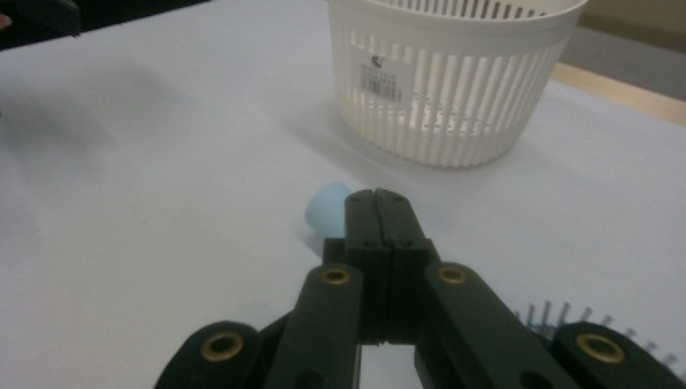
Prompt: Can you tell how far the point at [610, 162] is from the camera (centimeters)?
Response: ~25.4 centimeters

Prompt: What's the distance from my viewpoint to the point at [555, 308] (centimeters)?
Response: ~17.6 centimeters

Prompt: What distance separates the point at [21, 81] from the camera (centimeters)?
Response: ~33.5 centimeters

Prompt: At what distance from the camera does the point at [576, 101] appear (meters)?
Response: ~0.313 meters

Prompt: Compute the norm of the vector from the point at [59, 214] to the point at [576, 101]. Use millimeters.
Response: ~412 millimeters

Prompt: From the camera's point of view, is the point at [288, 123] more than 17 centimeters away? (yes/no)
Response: yes

